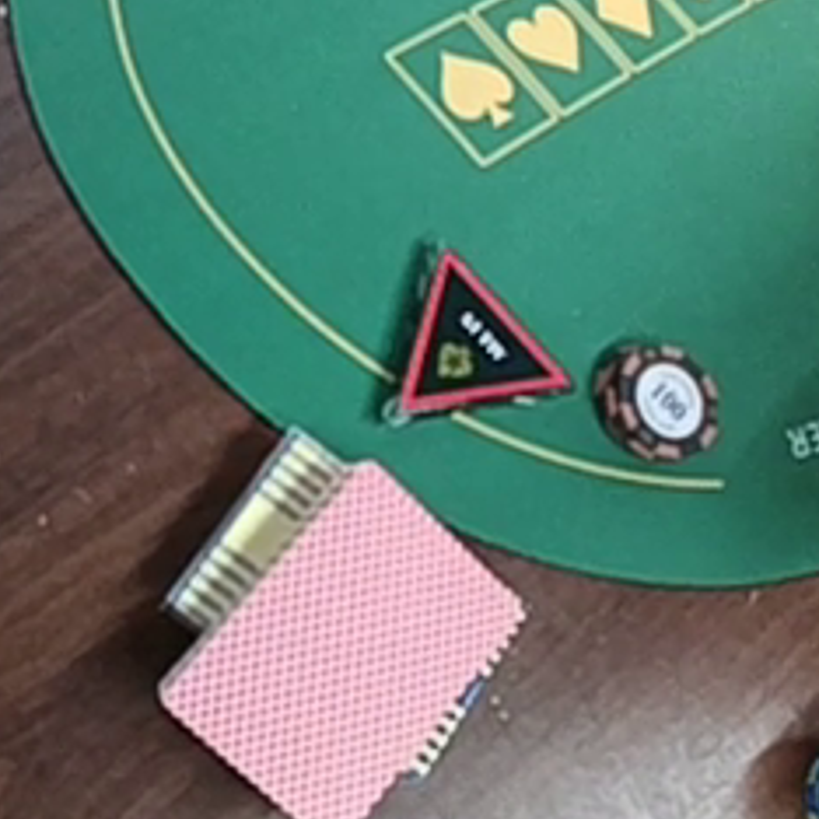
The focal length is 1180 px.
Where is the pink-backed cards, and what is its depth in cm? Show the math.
Pixel: (348, 649)
Edges: (244, 776), (453, 536)
Size in the image = √((453 − 244)² + (776 − 536)²) = 318 px
Physical size ≈ 9.1 cm
Depth = focal length × physical size ÷ size in the image = 1180 × 9.1 ÷ 318 = 33.8 cm
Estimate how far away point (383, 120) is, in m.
0.39
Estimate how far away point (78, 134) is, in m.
0.37
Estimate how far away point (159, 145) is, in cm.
37.3
